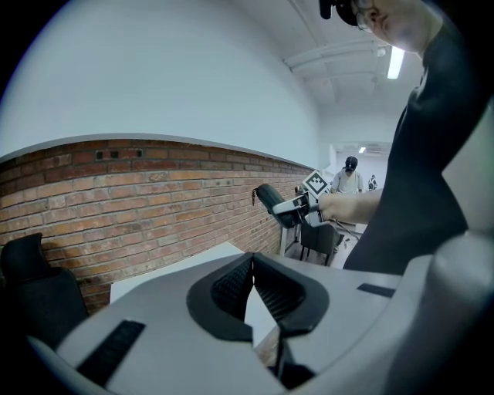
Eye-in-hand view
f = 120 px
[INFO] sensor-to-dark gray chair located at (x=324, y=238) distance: 42.2 in
